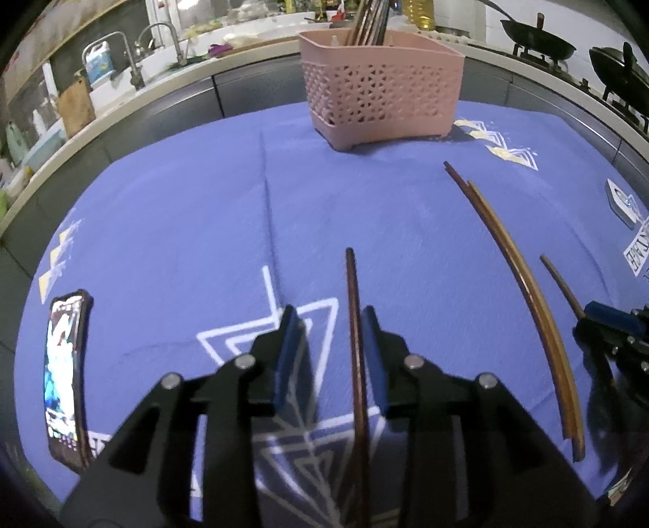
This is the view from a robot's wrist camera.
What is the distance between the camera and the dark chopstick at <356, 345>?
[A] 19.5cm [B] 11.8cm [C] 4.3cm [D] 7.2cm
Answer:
B
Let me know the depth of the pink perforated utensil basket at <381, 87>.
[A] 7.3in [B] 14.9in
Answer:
A
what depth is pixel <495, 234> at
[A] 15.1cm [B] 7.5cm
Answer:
A
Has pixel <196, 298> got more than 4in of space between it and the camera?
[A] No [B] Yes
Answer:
B
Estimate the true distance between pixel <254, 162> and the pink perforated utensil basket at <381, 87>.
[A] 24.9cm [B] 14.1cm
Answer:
B
